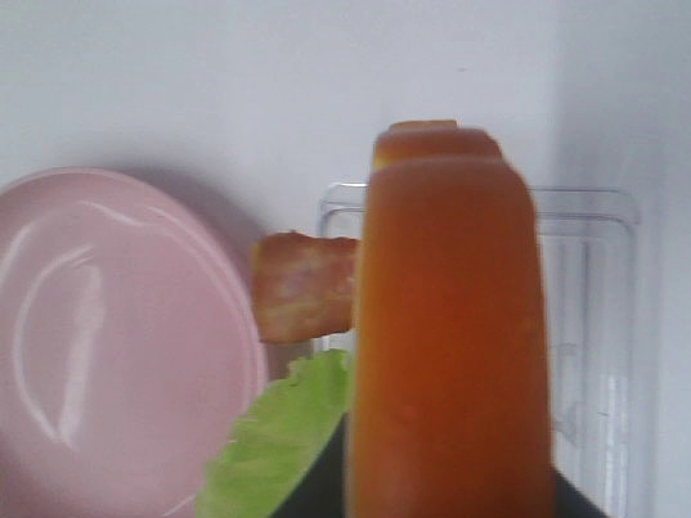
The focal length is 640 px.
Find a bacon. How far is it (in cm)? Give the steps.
Pixel: (301, 273)
Edges: (304, 235), (304, 339)
Apparent span = 339 - 235 = 104 px
Actual span: about 4.2 cm
Distance = focal length * actual span / apparent span = 640 * 4.2 / 104 = 25.8 cm
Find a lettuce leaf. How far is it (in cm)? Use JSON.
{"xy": [278, 437], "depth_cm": 26.2}
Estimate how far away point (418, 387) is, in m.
0.063
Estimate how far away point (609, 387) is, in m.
0.302
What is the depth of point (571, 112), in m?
0.300
